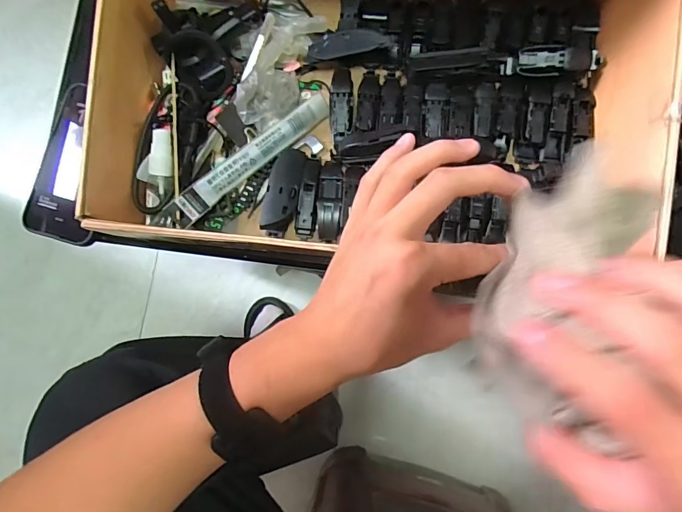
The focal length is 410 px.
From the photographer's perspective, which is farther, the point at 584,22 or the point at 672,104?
the point at 584,22

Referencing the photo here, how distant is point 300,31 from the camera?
1.277ft

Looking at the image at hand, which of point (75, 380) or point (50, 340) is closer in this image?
point (75, 380)

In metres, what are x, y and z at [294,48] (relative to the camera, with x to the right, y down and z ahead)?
(-0.043, -0.196, 0.390)

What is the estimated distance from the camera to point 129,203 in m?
0.36

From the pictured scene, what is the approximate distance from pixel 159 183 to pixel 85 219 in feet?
0.24

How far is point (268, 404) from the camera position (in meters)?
0.23

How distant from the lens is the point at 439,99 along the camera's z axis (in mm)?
373

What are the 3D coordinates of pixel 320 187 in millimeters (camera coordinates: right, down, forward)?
(-19, -62, 373)

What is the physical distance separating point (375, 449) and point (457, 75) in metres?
0.68

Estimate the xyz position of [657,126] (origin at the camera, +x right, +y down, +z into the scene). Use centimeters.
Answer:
(22.1, -9.0, 28.9)

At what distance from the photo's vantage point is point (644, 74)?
308 mm

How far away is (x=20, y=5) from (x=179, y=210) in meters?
1.19

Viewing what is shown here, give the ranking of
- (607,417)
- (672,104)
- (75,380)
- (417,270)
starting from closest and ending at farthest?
(607,417)
(417,270)
(672,104)
(75,380)

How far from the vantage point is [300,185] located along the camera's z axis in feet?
1.22

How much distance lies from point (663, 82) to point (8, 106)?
51.33 inches

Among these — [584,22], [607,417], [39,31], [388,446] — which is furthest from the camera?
[39,31]

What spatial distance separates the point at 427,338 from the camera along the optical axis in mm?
227

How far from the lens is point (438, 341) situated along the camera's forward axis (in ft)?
0.76

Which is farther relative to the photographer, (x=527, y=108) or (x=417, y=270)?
(x=527, y=108)

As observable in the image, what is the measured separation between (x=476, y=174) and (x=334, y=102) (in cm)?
20.3

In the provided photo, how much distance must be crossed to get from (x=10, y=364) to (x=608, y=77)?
107.3cm

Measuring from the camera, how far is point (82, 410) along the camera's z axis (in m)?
0.34
